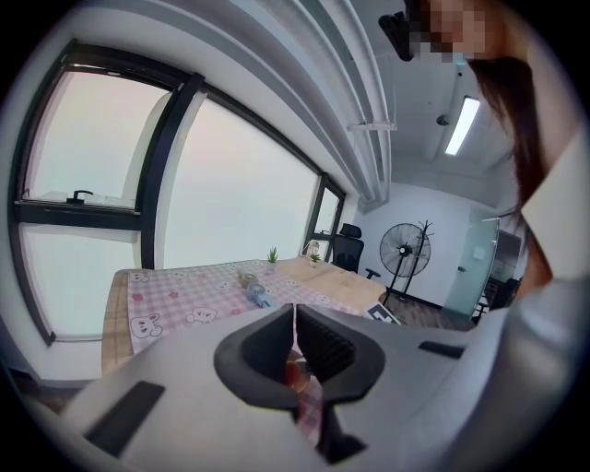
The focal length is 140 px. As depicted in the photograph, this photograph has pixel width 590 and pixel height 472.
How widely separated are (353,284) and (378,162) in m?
2.283

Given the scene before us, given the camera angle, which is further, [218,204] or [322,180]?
[322,180]

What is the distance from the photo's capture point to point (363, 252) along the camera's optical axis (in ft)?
10.008

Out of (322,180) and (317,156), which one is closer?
(317,156)

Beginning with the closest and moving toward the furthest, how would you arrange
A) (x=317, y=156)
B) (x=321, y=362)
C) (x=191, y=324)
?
(x=321, y=362), (x=191, y=324), (x=317, y=156)

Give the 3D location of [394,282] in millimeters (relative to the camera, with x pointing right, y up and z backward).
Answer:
(1566, -734, -1827)

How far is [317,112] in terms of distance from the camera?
36.23 inches

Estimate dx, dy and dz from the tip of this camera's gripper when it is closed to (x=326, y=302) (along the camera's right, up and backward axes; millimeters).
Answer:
(141, -248, -465)

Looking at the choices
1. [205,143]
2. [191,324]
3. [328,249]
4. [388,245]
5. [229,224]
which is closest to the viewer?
[191,324]

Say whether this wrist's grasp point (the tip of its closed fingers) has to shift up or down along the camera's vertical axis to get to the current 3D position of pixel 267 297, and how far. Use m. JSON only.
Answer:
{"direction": "down", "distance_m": 0.168}

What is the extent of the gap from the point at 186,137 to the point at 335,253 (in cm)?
196.6

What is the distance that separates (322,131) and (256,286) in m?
1.314

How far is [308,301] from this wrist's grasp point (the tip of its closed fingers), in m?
0.501

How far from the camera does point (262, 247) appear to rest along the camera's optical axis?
52.83 inches

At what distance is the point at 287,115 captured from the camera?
803mm

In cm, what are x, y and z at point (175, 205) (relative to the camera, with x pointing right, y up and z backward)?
(-71.6, 18.5, -69.1)

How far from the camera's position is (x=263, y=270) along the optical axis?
764 mm

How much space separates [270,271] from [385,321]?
0.679m

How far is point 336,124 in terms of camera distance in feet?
3.421

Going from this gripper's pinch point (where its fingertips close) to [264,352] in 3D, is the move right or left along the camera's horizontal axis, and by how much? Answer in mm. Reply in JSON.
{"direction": "left", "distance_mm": 25}

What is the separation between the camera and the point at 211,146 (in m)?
0.749

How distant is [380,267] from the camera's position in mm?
2804

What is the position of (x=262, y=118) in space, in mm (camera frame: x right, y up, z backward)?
(-240, 910, -880)

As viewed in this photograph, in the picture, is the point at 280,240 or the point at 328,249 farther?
the point at 328,249

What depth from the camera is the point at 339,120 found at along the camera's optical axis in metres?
0.959

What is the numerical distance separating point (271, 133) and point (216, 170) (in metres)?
0.556

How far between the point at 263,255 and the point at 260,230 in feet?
0.894
